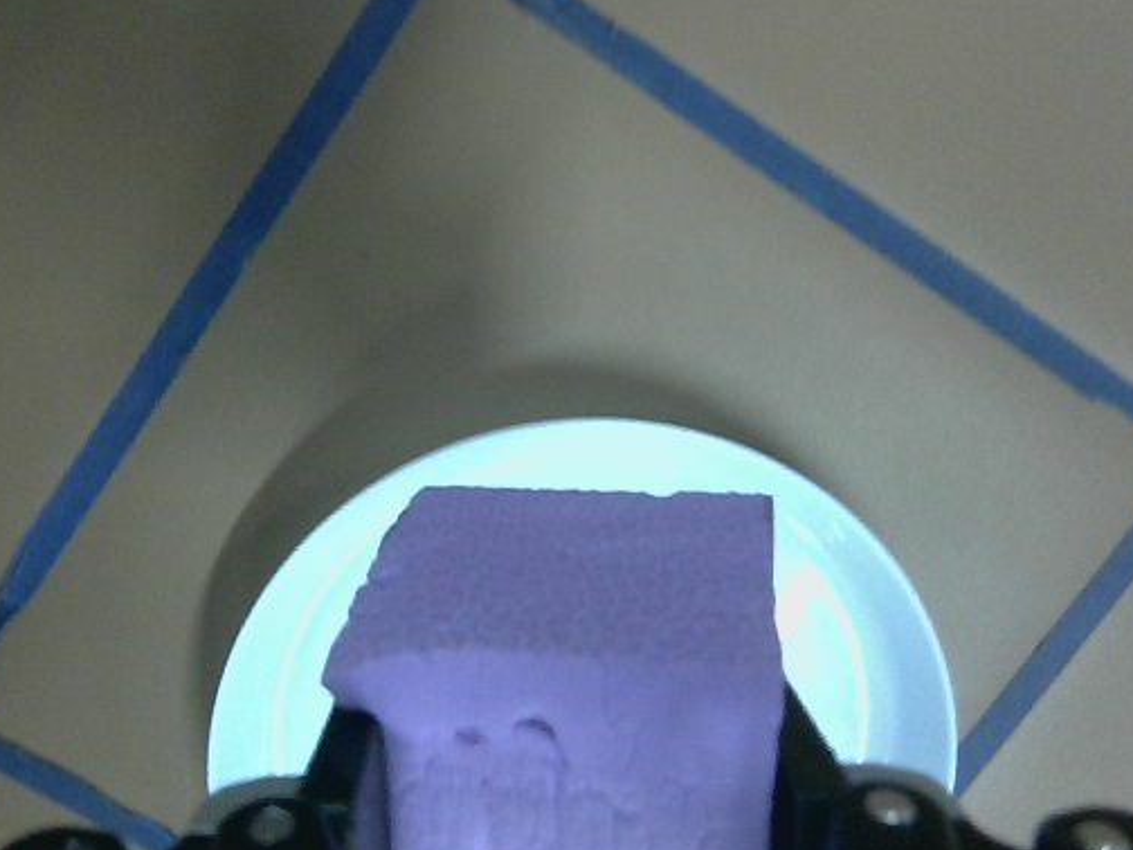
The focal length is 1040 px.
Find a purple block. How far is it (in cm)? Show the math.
Pixel: (560, 655)
Edge pixels: (327, 683), (781, 683)
Size in the image = 781 - 327 = 454 px
Actual size: about 5.8 cm
Distance = focal length * actual size / size in the image = 1040 * 5.8 / 454 = 13.3 cm
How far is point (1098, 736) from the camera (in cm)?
28.3
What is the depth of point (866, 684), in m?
0.276
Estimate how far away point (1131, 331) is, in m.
0.268
